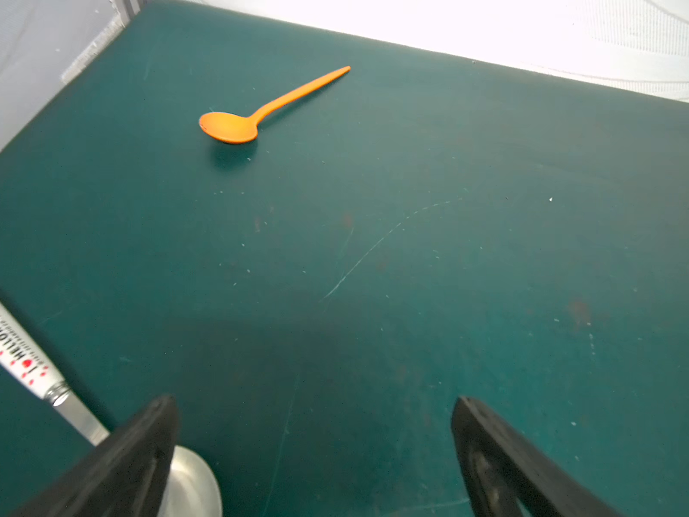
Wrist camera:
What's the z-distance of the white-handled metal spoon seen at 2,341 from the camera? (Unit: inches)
About 4.9 inches

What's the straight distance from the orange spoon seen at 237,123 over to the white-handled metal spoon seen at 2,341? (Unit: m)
About 0.189 meters

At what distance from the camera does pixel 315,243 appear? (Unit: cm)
About 18.9 centimeters

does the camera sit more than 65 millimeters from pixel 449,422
Yes

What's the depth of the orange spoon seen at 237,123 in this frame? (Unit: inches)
About 8.9 inches

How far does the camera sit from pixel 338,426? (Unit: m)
About 0.142 meters

